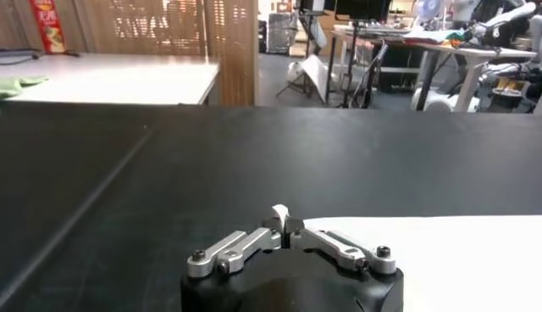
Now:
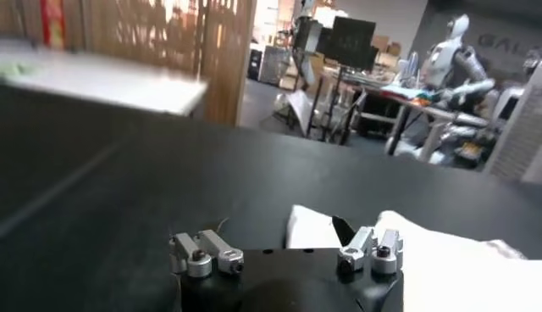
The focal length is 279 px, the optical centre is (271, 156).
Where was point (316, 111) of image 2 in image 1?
[332, 74]
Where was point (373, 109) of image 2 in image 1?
[394, 62]
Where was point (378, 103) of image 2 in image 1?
[400, 53]
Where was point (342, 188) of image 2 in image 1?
[398, 161]
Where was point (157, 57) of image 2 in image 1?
[161, 46]
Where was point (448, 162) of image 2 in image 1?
[484, 105]
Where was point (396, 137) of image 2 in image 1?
[425, 88]
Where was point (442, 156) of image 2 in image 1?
[478, 99]
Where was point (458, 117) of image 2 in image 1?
[500, 52]
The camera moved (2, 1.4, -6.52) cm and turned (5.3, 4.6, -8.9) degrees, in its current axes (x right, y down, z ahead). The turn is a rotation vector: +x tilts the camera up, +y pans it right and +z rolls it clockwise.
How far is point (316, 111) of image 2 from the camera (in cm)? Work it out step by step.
Match in image 1: (332, 74)
Lens distortion: small
With the camera's turn undone = (332, 74) rotated by (-5.3, -4.6, 8.9) degrees = (317, 111)
Disparity in x = 317 - 316 = 1 px, too small to triangulate
Estimated depth ≈ 359.0 cm
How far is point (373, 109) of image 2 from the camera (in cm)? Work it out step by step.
Match in image 1: (394, 62)
Lens distortion: small
With the camera's turn undone = (394, 62) rotated by (-5.3, -4.6, 8.9) degrees = (376, 110)
Disparity in x = 376 - 373 = 3 px, too small to triangulate
Estimated depth ≈ 396.5 cm
